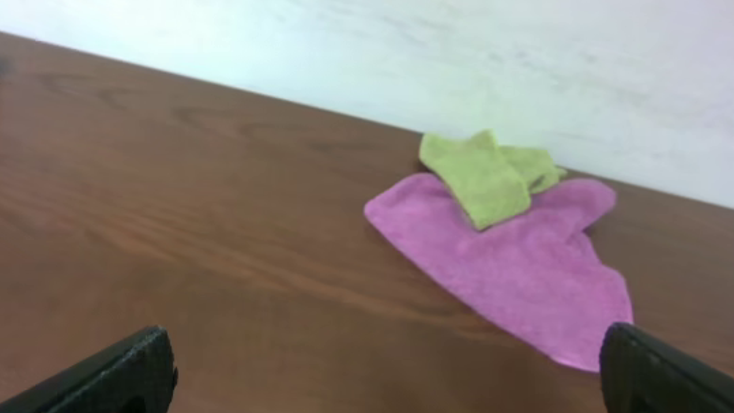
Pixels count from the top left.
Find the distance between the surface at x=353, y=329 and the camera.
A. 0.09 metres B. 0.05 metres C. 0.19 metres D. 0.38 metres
D
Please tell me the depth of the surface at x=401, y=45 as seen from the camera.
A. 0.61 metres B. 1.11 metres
A
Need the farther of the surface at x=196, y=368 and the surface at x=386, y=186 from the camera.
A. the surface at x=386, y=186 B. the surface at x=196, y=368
A
